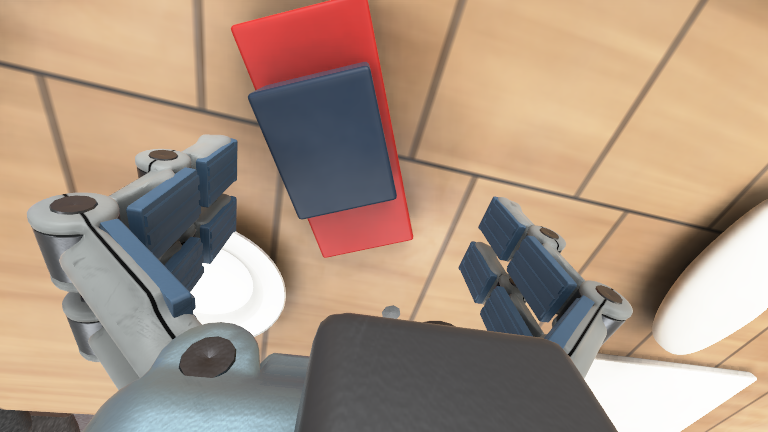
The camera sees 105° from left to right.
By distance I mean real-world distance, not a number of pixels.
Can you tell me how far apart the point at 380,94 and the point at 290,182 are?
0.060 m

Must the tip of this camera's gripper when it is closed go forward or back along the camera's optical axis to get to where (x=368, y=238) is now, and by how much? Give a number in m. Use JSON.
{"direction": "forward", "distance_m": 0.037}

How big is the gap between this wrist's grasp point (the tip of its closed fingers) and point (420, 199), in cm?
6.1

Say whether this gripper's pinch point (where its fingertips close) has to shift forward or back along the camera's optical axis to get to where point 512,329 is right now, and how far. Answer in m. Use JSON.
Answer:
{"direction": "back", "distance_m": 0.032}

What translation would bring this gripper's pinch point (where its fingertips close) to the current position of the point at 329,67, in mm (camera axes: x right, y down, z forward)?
(-15, -66, -13)

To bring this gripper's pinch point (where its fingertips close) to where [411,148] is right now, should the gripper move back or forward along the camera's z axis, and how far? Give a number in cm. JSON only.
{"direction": "forward", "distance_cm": 3.2}

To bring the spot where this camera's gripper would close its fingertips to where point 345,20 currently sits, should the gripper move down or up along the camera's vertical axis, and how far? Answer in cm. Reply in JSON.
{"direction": "up", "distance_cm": 8.2}

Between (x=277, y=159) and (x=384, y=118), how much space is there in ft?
0.184

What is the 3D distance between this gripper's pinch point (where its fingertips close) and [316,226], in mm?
44

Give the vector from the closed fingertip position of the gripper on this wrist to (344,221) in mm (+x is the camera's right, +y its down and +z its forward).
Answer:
(-14, 5, 29)

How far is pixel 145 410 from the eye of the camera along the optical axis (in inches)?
1.50

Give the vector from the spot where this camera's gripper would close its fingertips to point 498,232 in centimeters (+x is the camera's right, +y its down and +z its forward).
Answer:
(6.3, 0.9, -1.2)

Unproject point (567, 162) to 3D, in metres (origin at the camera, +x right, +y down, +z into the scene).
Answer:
(0.118, -0.034, 0.192)

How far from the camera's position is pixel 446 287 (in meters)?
0.243

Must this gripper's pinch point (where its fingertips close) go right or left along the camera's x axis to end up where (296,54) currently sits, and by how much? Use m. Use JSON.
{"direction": "left", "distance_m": 0.029}

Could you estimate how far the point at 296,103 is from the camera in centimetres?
11.9

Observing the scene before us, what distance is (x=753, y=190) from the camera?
0.698ft

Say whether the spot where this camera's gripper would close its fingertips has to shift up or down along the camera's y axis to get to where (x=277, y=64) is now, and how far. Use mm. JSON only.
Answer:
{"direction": "up", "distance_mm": 66}

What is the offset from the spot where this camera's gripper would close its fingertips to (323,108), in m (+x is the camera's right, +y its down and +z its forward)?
(-0.015, -0.042, -0.029)

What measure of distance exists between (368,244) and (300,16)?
0.123 metres
